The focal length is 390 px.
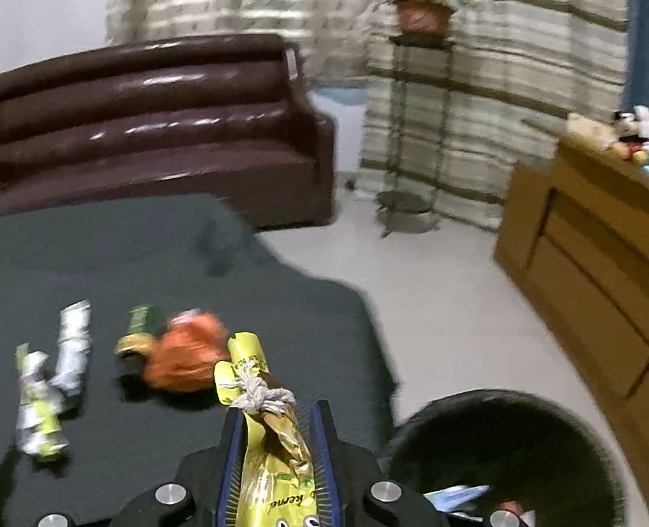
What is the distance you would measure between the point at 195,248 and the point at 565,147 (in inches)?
47.29

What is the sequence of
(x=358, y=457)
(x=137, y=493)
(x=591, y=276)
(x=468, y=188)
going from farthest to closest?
1. (x=468, y=188)
2. (x=591, y=276)
3. (x=137, y=493)
4. (x=358, y=457)

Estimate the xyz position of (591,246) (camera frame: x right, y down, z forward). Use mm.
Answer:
(833, -85, 1015)

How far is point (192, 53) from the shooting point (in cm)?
181.3

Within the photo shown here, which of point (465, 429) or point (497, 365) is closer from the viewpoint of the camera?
point (465, 429)

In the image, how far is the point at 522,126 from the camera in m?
1.640

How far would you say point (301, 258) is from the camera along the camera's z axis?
1.594m

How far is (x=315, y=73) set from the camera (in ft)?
6.828

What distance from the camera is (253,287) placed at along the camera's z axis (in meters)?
0.311

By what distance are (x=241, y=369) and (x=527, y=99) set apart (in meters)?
1.954

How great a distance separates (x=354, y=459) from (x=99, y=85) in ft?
7.289

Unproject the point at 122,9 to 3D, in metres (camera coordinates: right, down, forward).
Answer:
(-1.091, -1.556, 1.713)

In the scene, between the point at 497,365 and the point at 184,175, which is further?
the point at 184,175

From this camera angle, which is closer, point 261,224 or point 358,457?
point 358,457

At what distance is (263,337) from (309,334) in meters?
0.030

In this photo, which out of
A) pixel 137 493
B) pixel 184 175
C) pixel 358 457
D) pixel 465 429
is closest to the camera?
pixel 358 457

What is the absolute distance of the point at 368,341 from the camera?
0.260m

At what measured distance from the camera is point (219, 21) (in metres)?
1.845

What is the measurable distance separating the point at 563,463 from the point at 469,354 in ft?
2.835

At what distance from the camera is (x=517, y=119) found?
1.642 meters

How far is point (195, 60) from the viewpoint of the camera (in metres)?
1.845

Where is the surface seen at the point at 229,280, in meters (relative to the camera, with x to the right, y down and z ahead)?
(-0.078, 0.013, 0.318)

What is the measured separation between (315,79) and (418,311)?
4.925ft
